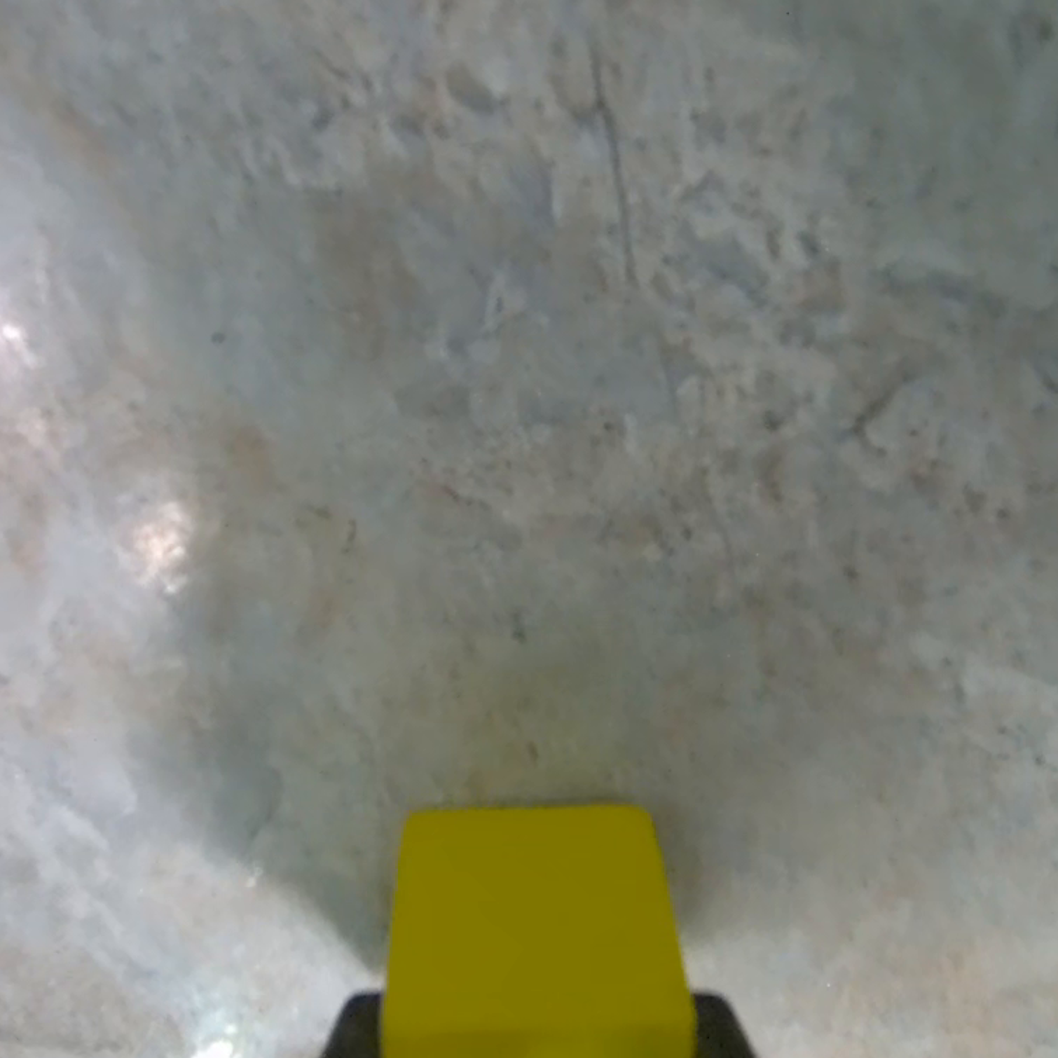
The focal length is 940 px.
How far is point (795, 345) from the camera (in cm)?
8.0
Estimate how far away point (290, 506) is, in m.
0.081
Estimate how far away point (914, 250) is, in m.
0.078
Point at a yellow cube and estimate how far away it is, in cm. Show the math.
Position in the image: (541, 1009)
Opposite edges: (381, 1029), (692, 1020)
Apparent size = √((692 − 381)² + (1029 − 1020)²) = 311 px
True size ≈ 2.5 cm
Depth = focal length × true size / apparent size = 940 × 2.5 / 311 = 7.6 cm
